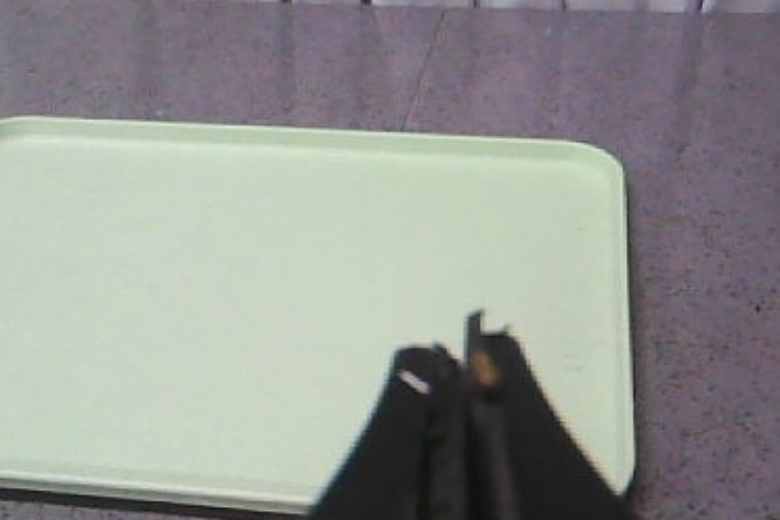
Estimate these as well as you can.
[request] Relative to the gripper, is the light-green tray at pixel (95, 309) on the left? Yes or no?
[reply] Yes.
[request] How far ahead of your fingertips is the light-green tray at pixel (95, 309), counting only the way the gripper faces? Reply in plain English.
[reply] Approximately 300 millimeters.
